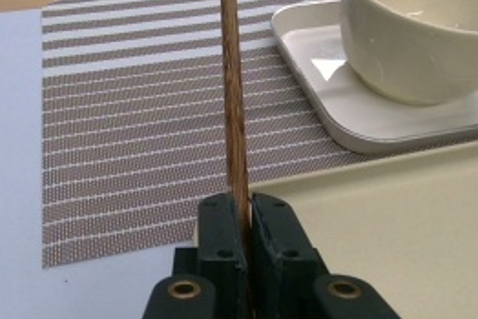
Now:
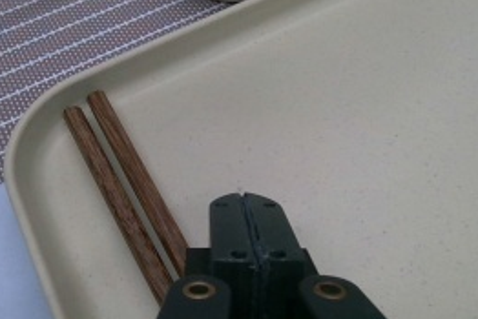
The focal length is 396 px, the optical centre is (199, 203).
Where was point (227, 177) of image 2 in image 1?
hidden
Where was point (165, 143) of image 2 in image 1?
hidden
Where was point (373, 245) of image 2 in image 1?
out of view
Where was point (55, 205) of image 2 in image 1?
hidden
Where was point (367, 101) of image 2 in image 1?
[447, 256]
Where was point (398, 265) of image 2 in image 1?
out of view
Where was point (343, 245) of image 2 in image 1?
out of view
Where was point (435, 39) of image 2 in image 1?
out of view
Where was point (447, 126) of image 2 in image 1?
out of view
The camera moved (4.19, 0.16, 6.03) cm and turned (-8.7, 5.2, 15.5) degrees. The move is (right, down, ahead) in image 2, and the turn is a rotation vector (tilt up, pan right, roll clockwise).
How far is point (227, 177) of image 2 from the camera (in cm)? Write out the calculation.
In image 1: hidden, so can't triangulate
Depth ≈ 12.7 cm
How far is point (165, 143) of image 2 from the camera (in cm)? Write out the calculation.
In image 1: hidden, so can't triangulate
Depth ≈ 13.5 cm
